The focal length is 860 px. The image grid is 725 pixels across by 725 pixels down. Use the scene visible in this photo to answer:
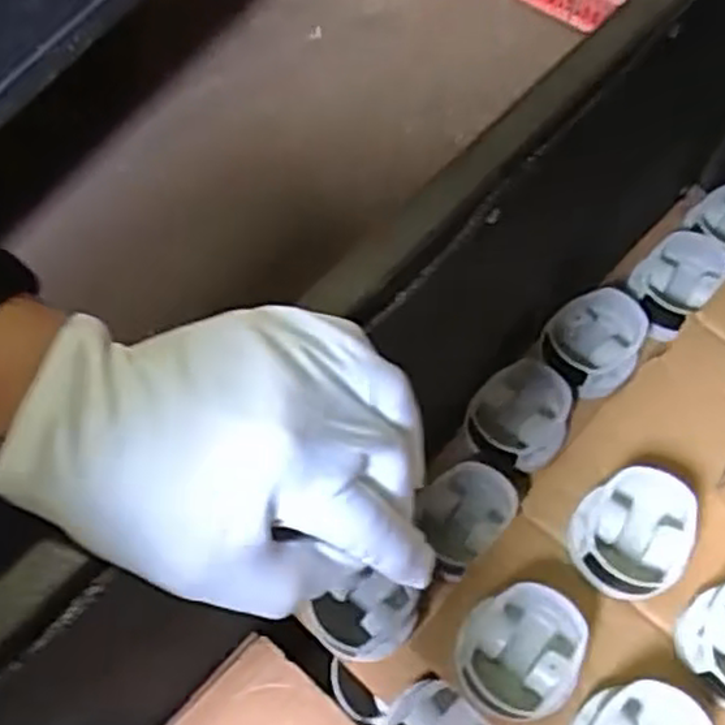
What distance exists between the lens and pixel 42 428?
27.7 centimetres

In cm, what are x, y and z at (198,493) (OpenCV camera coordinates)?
(-5.3, 4.2, 27.3)

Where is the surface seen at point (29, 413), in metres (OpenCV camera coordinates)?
(-0.109, 0.017, 0.277)

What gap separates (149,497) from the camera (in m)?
0.273

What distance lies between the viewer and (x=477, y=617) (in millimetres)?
533

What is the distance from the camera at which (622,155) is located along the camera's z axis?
2.083 feet

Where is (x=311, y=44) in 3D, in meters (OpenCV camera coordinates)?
(-0.076, -0.463, 1.269)

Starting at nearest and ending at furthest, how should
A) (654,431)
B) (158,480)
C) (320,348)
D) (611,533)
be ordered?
(158,480)
(320,348)
(611,533)
(654,431)

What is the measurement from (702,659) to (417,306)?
0.331 meters

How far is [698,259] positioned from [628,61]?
1.165 ft

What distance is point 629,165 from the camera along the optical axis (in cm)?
64.6

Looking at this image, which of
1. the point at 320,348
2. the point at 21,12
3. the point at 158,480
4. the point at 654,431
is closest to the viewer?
the point at 158,480

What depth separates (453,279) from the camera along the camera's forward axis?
0.693 metres

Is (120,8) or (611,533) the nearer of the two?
(611,533)

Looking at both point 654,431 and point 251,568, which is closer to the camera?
point 251,568

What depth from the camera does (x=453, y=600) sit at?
23.47 inches

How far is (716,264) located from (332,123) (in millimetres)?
713

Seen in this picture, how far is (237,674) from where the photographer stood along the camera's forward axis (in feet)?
1.980

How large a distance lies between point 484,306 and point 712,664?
1.041 feet

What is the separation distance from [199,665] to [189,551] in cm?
34.2

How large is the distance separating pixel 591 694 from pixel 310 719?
0.191 meters

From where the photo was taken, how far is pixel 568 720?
1.747 feet

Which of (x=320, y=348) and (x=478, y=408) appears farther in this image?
(x=478, y=408)
